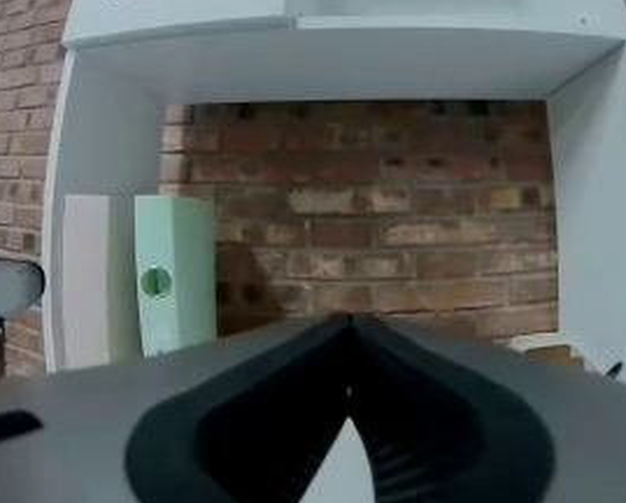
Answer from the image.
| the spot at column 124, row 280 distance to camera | 0.375 metres. |
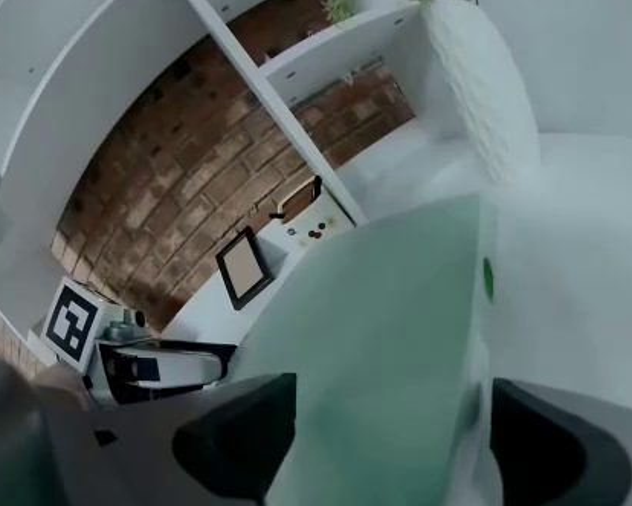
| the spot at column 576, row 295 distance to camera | 0.074 metres. |
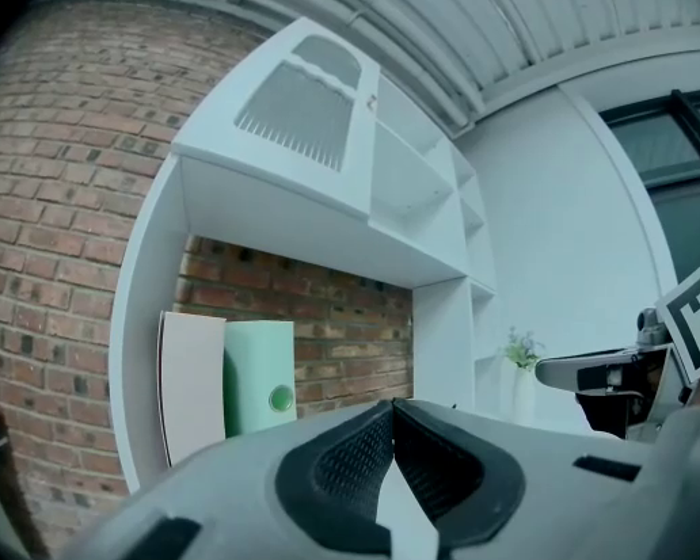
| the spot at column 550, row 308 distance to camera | 0.651 metres. |
